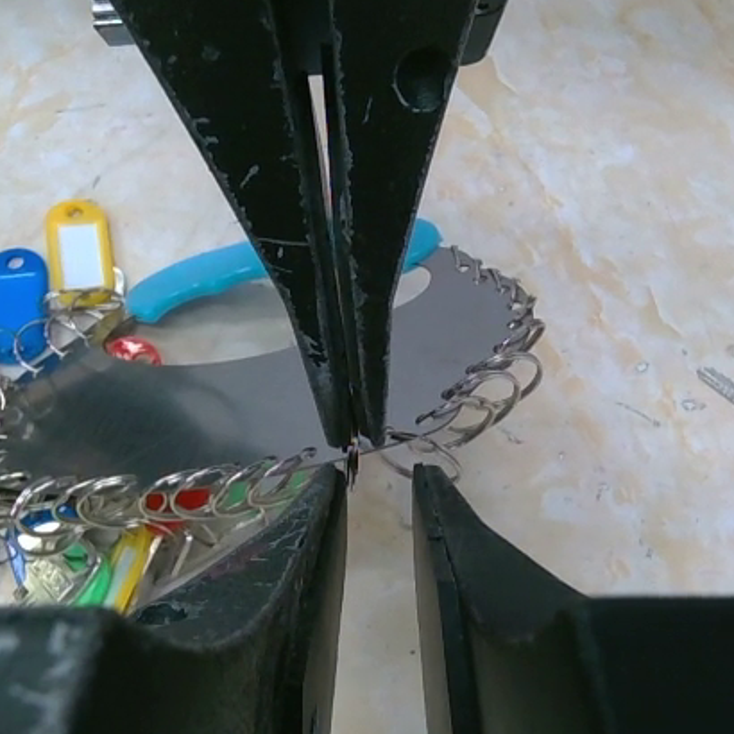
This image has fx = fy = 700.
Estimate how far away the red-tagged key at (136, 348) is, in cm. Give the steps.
Real size ≈ 1.8 cm
Opposite edges: (106, 344), (157, 352)
Size in pixels = sqrt((157 - 106)^2 + (352 - 344)^2) = 52 px
Distance from the camera = focal length * real size / size in pixels = 700 * 1.8 / 52 = 24.2 cm
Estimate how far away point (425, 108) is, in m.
0.10
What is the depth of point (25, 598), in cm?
20.8
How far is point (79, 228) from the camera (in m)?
0.27
